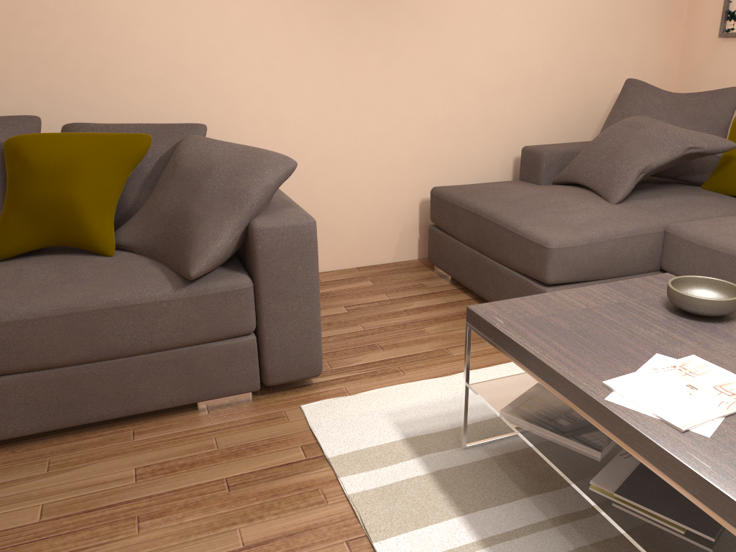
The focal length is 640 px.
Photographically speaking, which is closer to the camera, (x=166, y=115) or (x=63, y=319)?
(x=63, y=319)

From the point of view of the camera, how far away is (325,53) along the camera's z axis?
12.2 ft

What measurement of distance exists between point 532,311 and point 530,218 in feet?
3.97

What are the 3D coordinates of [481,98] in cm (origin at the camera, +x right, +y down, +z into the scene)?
(74, -116, 415)

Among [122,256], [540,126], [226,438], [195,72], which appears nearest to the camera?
[226,438]

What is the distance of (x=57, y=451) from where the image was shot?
2.33 m

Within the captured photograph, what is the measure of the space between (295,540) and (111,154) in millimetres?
1718

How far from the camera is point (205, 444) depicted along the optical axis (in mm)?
2355

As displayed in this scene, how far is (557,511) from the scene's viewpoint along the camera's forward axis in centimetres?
198

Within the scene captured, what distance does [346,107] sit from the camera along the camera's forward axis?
3851 mm

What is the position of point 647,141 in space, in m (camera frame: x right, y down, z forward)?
(1.48, -0.71, 3.37)

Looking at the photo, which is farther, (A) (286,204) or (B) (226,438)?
(A) (286,204)

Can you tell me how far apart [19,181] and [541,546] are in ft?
7.83

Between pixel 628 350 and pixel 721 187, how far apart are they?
224 centimetres

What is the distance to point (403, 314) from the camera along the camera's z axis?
347cm

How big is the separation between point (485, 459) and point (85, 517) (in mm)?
1323

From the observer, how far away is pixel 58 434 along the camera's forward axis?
2430 millimetres

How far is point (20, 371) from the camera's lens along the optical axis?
2251mm

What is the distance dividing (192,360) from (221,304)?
25 cm

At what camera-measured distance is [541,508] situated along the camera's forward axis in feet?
6.55

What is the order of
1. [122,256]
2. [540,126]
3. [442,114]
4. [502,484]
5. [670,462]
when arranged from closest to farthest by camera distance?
[670,462], [502,484], [122,256], [442,114], [540,126]

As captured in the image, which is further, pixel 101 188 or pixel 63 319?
pixel 101 188

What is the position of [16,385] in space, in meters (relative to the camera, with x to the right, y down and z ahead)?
(-1.25, 0.39, 2.26)
